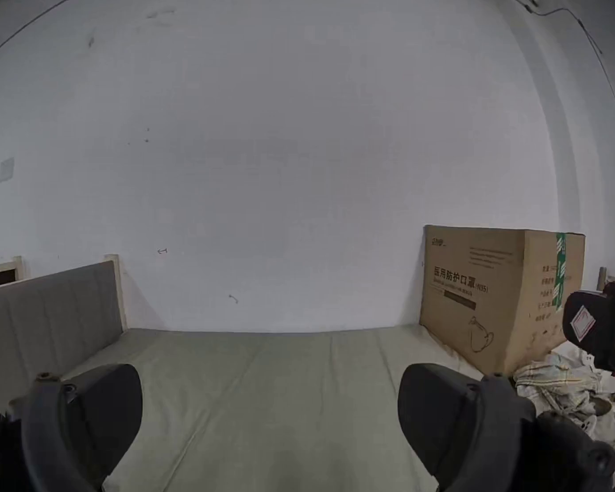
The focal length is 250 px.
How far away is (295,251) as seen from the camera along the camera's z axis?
3.632ft

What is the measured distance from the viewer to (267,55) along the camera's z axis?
1.02 metres

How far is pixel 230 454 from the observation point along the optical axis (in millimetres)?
403

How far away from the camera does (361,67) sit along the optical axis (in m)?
1.07

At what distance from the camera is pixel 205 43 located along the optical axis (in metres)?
0.97

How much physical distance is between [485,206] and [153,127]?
178.5cm

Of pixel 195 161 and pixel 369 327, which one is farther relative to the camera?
pixel 369 327

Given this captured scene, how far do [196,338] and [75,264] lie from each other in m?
0.82

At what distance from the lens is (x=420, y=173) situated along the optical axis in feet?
3.77

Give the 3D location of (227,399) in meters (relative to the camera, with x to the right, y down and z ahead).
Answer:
(-0.214, 0.437, 0.600)

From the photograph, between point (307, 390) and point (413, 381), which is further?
point (307, 390)

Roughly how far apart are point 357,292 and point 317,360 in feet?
1.32

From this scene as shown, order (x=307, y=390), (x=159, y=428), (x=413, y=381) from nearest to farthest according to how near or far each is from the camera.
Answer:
(x=413, y=381), (x=159, y=428), (x=307, y=390)

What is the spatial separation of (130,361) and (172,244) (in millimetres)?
552

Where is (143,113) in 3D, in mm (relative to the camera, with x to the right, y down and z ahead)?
(-793, -681, 962)

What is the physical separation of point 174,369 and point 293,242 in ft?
2.32

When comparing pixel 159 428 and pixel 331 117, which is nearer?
pixel 159 428

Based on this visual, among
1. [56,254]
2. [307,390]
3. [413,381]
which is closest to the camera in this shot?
[413,381]

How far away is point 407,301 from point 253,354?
783 millimetres

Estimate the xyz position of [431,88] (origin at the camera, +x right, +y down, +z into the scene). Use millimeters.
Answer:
(708, -851, 1115)

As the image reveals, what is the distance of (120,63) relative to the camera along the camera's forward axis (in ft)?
2.96

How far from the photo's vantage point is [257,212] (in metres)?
1.07

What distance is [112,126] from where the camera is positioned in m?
0.94
